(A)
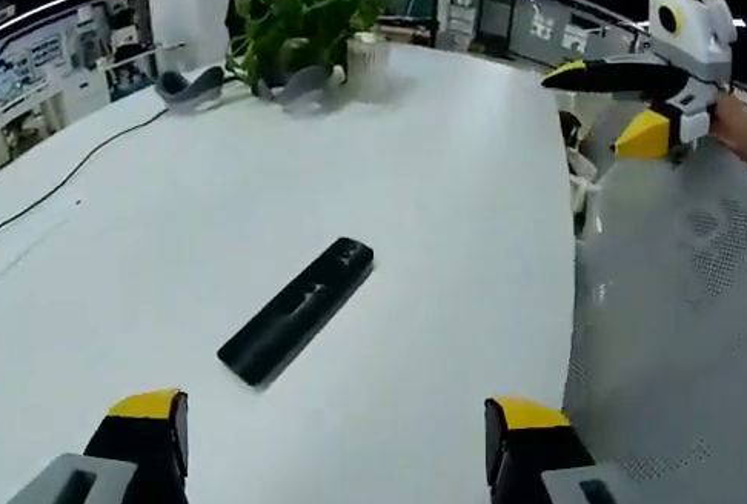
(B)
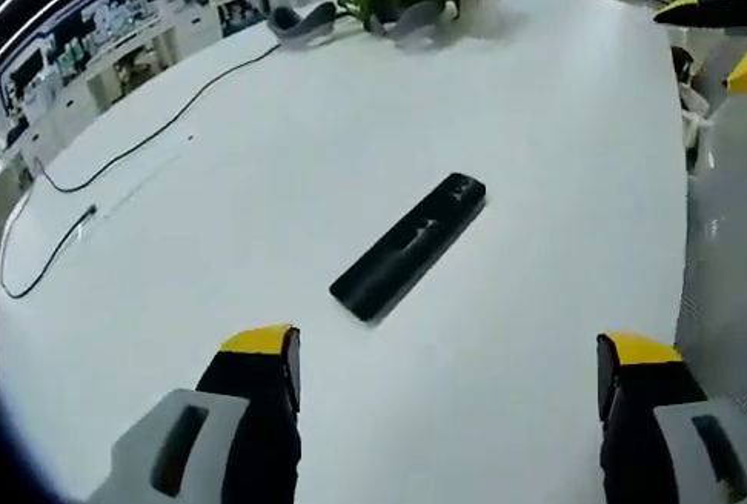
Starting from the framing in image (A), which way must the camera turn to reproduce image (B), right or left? left
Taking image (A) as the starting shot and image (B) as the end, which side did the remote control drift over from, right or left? left
